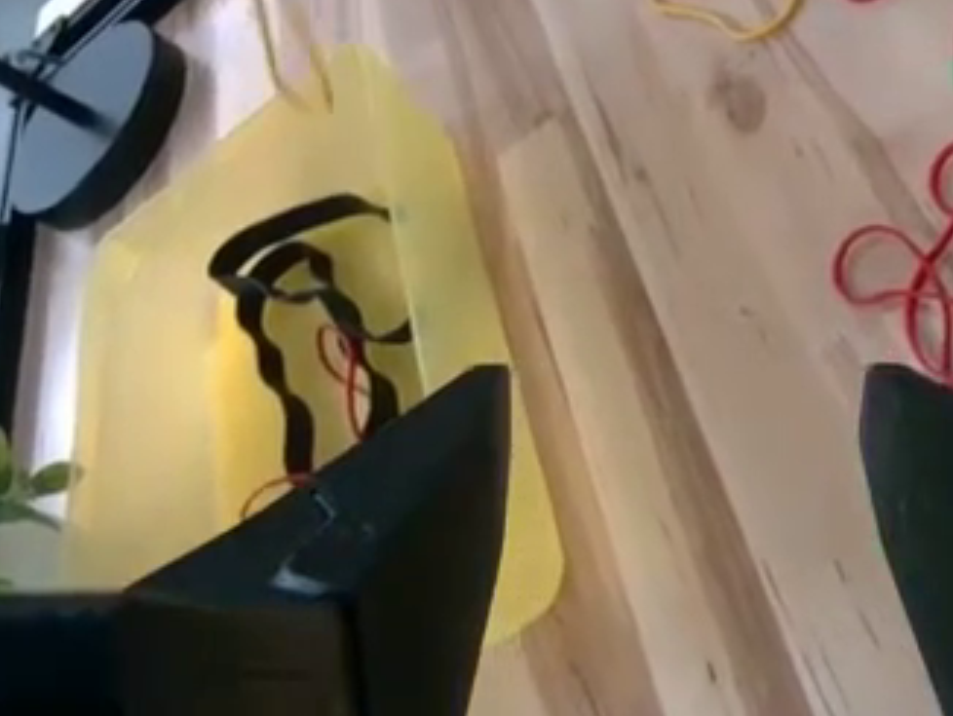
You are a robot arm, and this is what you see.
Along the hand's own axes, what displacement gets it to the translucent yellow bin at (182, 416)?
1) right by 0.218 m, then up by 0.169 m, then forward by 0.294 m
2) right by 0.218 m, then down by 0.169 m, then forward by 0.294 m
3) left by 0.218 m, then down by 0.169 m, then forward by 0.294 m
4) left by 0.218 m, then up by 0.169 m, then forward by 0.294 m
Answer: 3) left by 0.218 m, then down by 0.169 m, then forward by 0.294 m
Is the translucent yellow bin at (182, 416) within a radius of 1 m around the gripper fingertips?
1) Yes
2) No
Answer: 1) Yes
